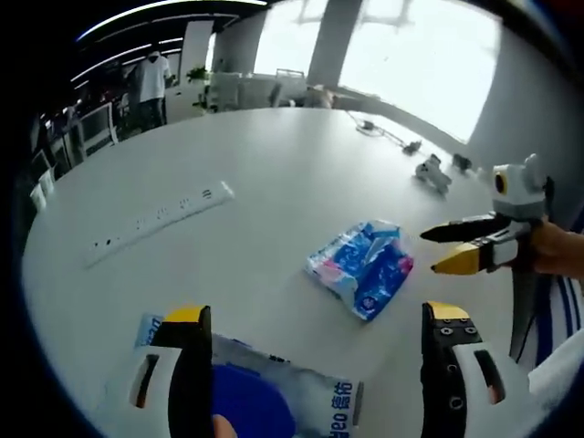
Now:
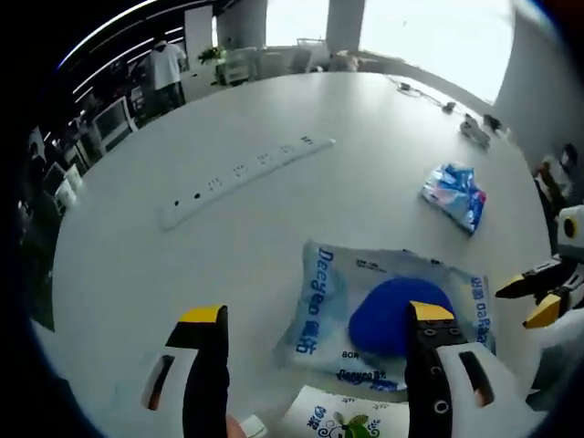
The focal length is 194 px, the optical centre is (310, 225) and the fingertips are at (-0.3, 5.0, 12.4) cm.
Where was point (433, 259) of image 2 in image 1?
[275, 356]
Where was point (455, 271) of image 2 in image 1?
[312, 373]
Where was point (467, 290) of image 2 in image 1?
[325, 397]
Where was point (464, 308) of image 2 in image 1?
[312, 417]
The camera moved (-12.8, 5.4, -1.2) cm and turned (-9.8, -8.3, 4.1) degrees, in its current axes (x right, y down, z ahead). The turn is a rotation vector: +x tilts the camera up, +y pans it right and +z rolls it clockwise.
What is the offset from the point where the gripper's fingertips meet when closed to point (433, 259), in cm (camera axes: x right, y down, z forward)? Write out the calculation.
Match in image 1: (275, 356)
Lens distortion: too large to triangulate
Depth ≈ 17.0 cm
Right of the camera ≈ 12.8 cm
Down from the camera ≈ 3.6 cm
From the fingertips = (right, down, depth) - fingertips = (12.8, 3.6, 17.0) - (-0.3, 5.0, 12.4) = (13.1, -1.4, 4.6) cm
Between the fingers? no
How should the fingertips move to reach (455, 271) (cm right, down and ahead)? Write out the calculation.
Match in image 1: (312, 373)
Lens distortion: too large to triangulate
Depth ≈ 16.7 cm
Right of the camera ≈ 16.1 cm
Down from the camera ≈ 5.2 cm
From the fingertips = (right, down, depth) - fingertips = (16.1, 5.2, 16.7) - (-0.3, 5.0, 12.4) = (16.4, 0.2, 4.3) cm
Between the fingers? no
